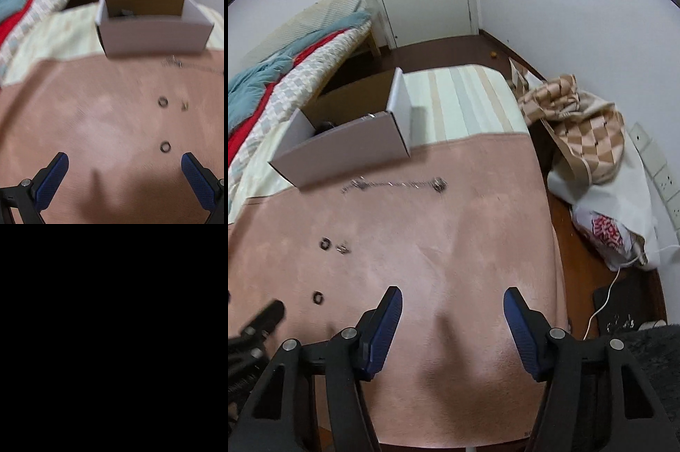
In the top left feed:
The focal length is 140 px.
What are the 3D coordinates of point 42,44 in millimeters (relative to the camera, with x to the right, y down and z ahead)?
(-169, -161, 272)

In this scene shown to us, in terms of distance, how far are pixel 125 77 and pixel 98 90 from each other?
0.05 metres

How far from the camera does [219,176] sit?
0.12 meters

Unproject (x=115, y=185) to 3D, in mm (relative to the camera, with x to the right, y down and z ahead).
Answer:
(3, 87, 148)

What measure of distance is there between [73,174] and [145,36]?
0.22 meters

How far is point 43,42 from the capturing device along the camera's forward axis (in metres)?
0.27

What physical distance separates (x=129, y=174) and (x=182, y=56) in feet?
0.67

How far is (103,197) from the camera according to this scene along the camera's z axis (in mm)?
144

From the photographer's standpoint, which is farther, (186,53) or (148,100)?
(186,53)

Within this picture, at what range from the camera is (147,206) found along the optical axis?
131 mm

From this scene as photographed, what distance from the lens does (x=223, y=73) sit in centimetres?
17.7

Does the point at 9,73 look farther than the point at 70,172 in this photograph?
Yes

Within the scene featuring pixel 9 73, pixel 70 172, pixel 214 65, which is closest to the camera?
pixel 70 172

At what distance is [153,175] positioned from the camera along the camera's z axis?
0.475 feet

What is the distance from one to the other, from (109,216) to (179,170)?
0.10 metres

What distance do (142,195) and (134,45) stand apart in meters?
0.21

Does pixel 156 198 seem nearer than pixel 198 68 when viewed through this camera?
Yes

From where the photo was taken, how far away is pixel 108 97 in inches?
7.60

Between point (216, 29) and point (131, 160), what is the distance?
354 mm

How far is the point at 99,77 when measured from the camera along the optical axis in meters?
0.21

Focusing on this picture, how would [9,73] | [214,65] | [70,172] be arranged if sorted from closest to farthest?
1. [70,172]
2. [214,65]
3. [9,73]

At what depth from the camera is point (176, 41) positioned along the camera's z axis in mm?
183

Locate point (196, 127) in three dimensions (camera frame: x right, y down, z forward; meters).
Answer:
(0.111, 0.021, 0.155)
